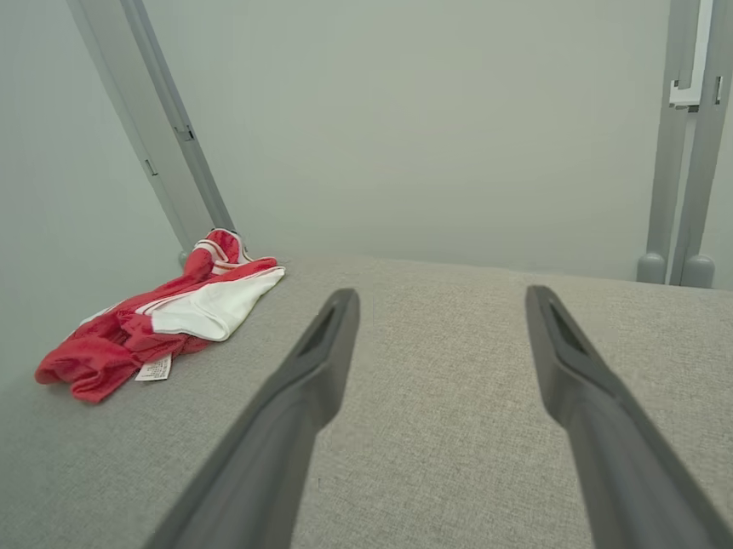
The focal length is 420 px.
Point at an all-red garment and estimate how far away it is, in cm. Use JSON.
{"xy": [164, 323], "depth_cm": 38.0}
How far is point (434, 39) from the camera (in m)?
0.66
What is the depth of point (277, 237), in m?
1.03
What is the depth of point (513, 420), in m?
0.27
